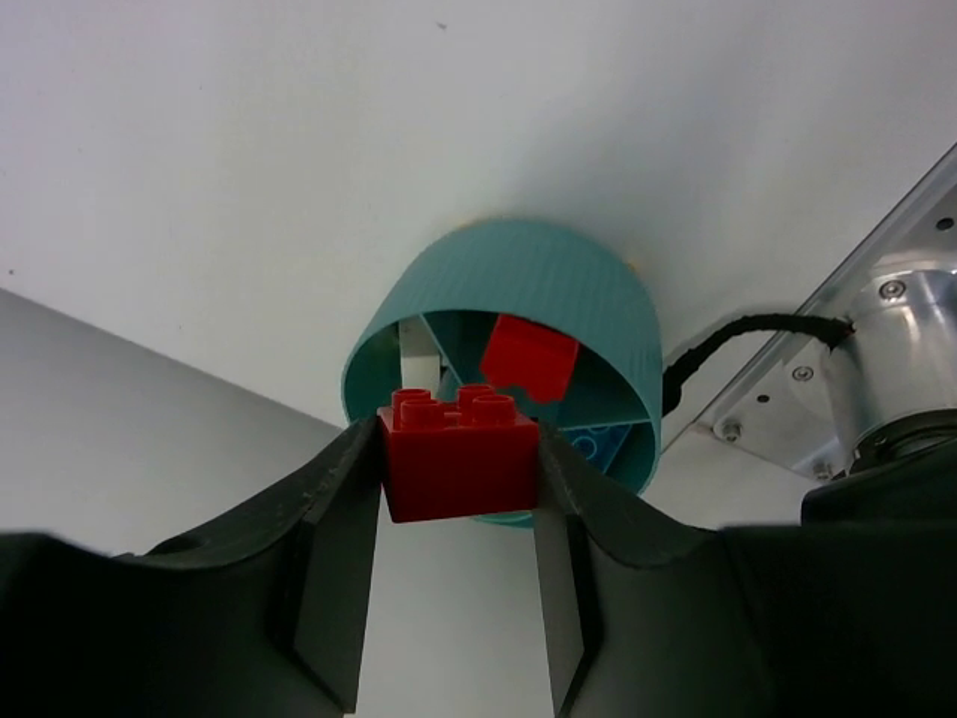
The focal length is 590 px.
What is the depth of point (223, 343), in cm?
42.6
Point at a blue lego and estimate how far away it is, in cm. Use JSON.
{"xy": [601, 445], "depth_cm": 30.3}
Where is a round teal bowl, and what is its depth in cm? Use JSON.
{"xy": [577, 292], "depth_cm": 23.9}
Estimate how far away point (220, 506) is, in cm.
47.2
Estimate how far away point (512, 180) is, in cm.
28.5
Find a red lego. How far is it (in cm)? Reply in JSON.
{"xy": [458, 458], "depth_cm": 12.0}
